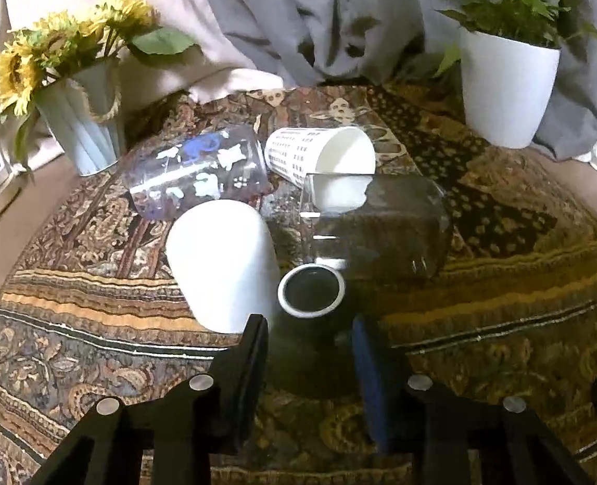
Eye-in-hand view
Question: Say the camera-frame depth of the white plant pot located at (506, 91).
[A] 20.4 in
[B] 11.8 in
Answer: [B] 11.8 in

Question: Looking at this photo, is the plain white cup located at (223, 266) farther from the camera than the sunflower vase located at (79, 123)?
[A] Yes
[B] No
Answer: [B] No

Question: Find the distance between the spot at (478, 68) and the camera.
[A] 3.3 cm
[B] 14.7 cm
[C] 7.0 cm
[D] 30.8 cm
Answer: [D] 30.8 cm

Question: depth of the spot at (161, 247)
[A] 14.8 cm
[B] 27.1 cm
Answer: [B] 27.1 cm

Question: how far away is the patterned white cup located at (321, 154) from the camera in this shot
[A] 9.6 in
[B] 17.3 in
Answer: [A] 9.6 in

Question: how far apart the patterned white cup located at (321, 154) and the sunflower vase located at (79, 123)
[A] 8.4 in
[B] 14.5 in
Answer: [B] 14.5 in

